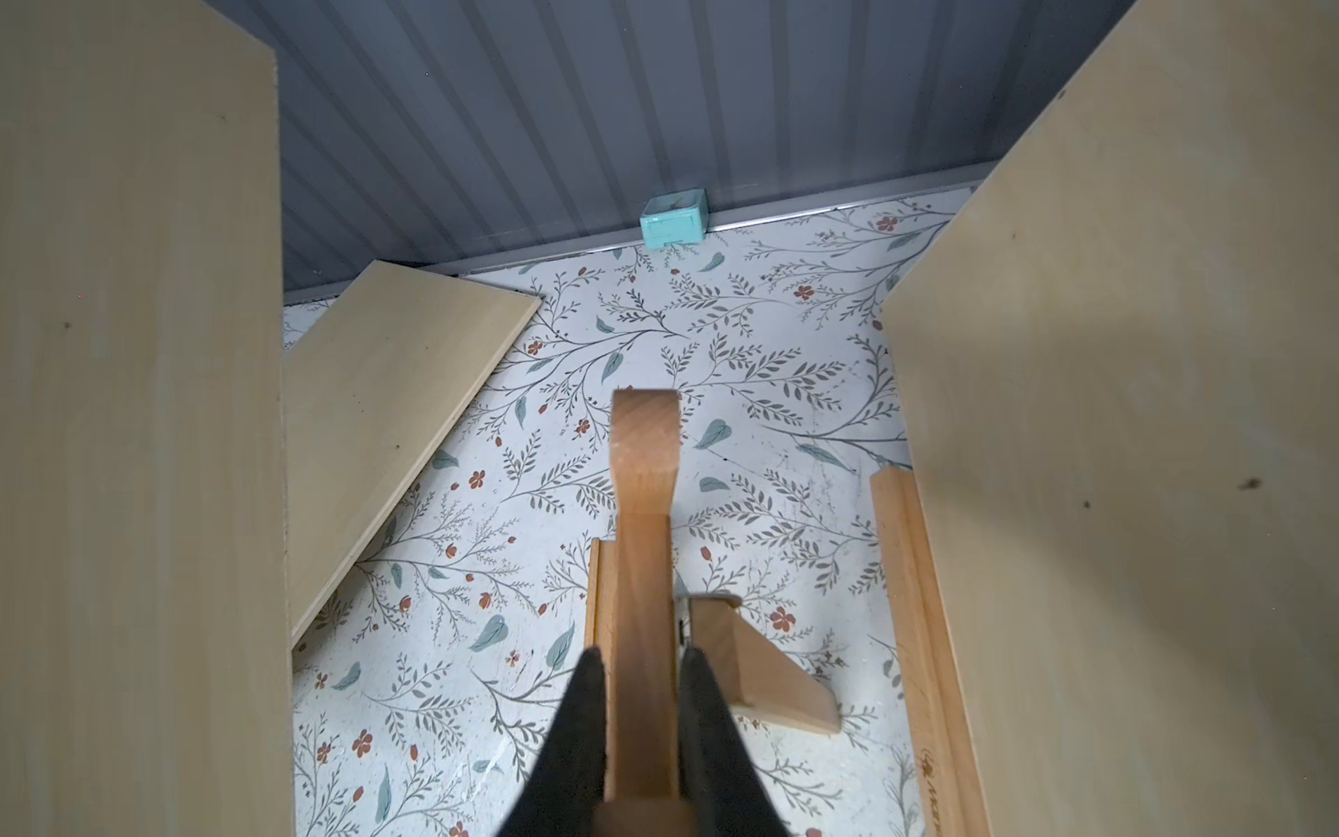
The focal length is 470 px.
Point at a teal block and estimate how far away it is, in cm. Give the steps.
Pixel: (676, 213)
Edge pixels: (640, 225), (706, 213)
Size in the image = √((706 − 640)² + (225 − 213)²) = 67 px
Real size ≈ 6.3 cm
Distance from the camera = focal length × real size / size in the image = 470 × 6.3 / 67 = 44.2 cm
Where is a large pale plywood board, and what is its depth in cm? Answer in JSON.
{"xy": [146, 710], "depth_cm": 19.8}
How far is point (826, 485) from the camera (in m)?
0.330
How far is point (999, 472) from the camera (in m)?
0.209
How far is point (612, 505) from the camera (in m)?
0.376
